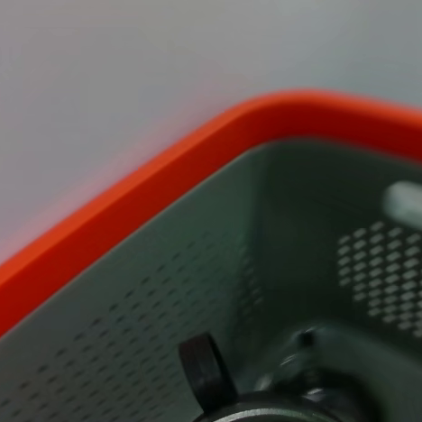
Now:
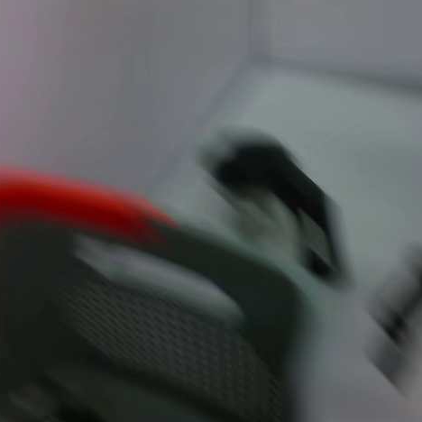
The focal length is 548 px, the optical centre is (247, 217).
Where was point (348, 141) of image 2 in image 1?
out of view
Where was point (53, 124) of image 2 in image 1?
[365, 61]
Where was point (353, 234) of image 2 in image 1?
out of view
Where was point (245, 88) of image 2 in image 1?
out of view
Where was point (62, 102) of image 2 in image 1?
[379, 32]
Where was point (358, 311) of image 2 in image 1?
out of view
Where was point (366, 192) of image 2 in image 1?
out of view
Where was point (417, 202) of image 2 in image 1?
out of view
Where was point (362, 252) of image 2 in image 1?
out of view
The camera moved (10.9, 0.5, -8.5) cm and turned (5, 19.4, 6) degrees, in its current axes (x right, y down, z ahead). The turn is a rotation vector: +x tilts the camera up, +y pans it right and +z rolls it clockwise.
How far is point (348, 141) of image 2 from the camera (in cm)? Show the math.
In image 1: out of view, so can't triangulate
Estimated depth ≈ 69.3 cm
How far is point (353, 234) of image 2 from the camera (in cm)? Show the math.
In image 1: out of view, so can't triangulate
Estimated depth ≈ 57.6 cm
